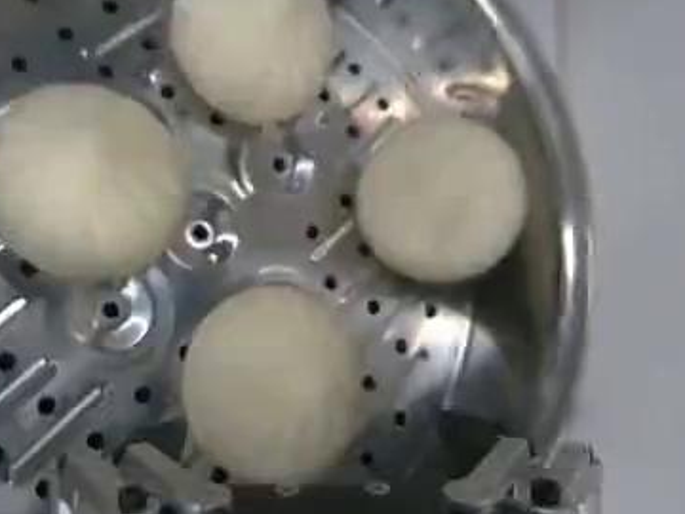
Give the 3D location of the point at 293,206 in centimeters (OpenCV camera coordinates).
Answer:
(-2.4, -2.3, 29.6)

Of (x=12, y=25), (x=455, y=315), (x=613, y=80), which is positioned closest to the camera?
(x=12, y=25)

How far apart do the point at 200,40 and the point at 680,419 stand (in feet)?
1.248

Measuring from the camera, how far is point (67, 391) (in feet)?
0.774

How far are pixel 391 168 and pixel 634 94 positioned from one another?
1.072 feet

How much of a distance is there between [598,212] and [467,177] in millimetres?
299

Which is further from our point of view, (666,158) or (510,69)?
(666,158)

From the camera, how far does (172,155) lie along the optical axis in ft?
0.792

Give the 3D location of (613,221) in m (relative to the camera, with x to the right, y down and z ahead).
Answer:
(0.208, -0.027, 0.507)

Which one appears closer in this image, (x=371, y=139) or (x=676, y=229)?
(x=371, y=139)

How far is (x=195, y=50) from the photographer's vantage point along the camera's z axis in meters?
0.261

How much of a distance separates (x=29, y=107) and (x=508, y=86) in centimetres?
19.8

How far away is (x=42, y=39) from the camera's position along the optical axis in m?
0.260

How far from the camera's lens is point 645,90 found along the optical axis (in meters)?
0.507

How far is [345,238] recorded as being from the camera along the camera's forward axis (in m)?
0.301

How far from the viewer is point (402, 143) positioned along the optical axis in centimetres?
28.4

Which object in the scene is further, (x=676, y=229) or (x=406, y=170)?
(x=676, y=229)

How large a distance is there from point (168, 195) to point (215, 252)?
1.80 inches

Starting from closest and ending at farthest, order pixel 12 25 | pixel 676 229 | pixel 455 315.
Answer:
pixel 12 25 → pixel 455 315 → pixel 676 229

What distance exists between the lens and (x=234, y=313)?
0.243 m

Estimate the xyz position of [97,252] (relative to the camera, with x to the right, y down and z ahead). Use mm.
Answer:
(-91, -2, 226)

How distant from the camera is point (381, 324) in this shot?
30.0cm

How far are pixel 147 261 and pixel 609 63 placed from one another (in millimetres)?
454
